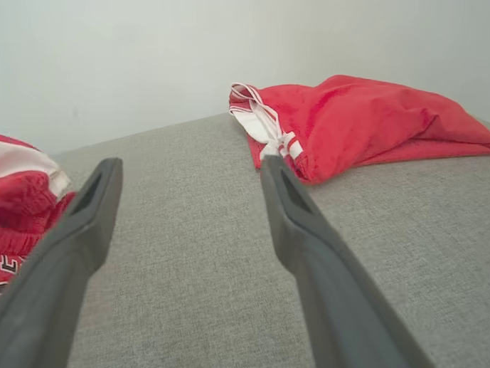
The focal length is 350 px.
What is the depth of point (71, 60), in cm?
55.5
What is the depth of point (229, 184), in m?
0.30
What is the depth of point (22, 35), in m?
0.53
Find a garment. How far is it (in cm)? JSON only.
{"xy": [341, 124], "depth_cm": 29.2}
